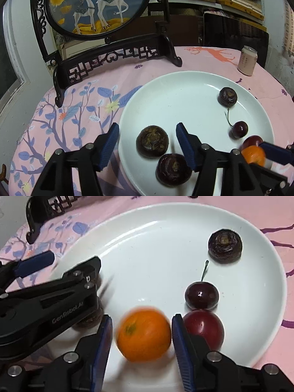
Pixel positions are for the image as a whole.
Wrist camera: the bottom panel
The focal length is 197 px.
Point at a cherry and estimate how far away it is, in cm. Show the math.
Location: (201, 296)
Edge pixels: (184, 292), (212, 283)
Size in pixels = sqrt((212 - 184)**2 + (292 - 283)**2) = 29 px
Physical size ~ 2.5 cm
Distance = focal length * physical size / size in pixels = 197 * 2.5 / 29 = 17.0 cm
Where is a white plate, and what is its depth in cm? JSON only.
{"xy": [162, 241], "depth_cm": 26.3}
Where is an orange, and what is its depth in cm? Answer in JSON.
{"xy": [144, 334], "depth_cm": 11.0}
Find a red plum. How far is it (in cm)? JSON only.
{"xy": [205, 329], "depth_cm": 12.7}
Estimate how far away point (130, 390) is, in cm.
12.4
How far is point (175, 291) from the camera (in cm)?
20.1
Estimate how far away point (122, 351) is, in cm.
11.7
